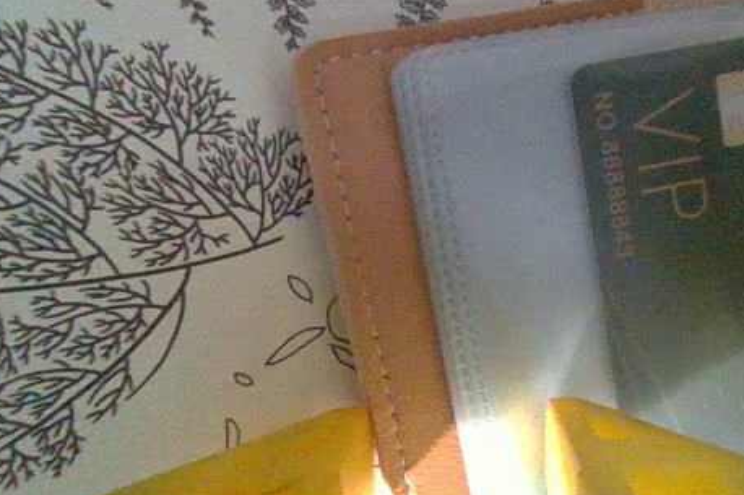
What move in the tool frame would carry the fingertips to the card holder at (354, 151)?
left 1.5 centimeters, up 4.0 centimeters and forward 1.3 centimeters

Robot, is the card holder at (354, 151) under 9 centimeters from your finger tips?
yes

